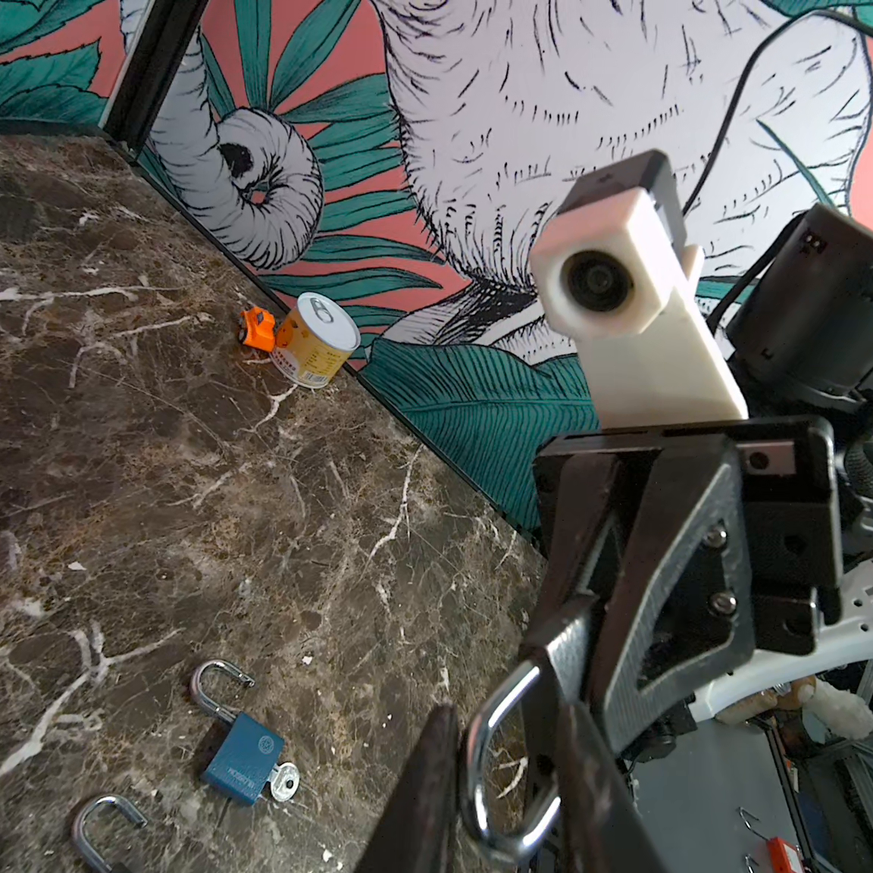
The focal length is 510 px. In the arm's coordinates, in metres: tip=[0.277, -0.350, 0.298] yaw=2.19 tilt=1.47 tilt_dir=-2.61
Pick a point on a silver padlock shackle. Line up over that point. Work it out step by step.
Silver padlock shackle: at (121, 803)
Spot straight below the gripper: (493, 737)
Error right in the picture ≈ -0.016 m
Error up in the picture ≈ 0.073 m (measured parallel to the ground, though from here the point appears below the landing spot)
Picture right, in the arm's axes = (cos(yaw), sin(yaw)) = (cos(2.19), sin(2.19)) = (-0.580, 0.814)
Picture up, in the arm's axes = (-sin(yaw), cos(yaw)) = (-0.814, -0.580)
Move = error right · picture right + error up · picture up = -0.016 · (-0.580, 0.814) + 0.073 · (-0.814, -0.580) = (-0.050, -0.055) m
New position = tip + move = (0.277, -0.350) + (-0.050, -0.055) = (0.227, -0.405) m
Length of the move = √((-0.050)² + (-0.055)²) = 0.074 m
Lined up to begin with (within 0.02 m)? 0.074 ≥ 0.02, so no
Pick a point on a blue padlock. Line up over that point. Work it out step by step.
Blue padlock: at (248, 755)
Spot straight below the gripper: (493, 737)
Error right in the picture ≈ 0.034 m (measured parallel to the ground, though from here the point appears left of the landing spot)
Error up in the picture ≈ 0.107 m (measured parallel to the ground, though from here the point appears below the landing spot)
Picture right, in the arm's axes = (cos(yaw), sin(yaw)) = (cos(2.19), sin(2.19)) = (-0.580, 0.814)
Picture up, in the arm's axes = (-sin(yaw), cos(yaw)) = (-0.814, -0.580)
Move = error right · picture right + error up · picture up = 0.034 · (-0.580, 0.814) + 0.107 · (-0.814, -0.580) = (-0.107, -0.034) m
New position = tip + move = (0.277, -0.350) + (-0.107, -0.034) = (0.170, -0.384) m
Length of the move = √((-0.107)² + (-0.034)²) = 0.112 m
Lined up to begin with (within 0.02 m)? 0.112 ≥ 0.02, so no
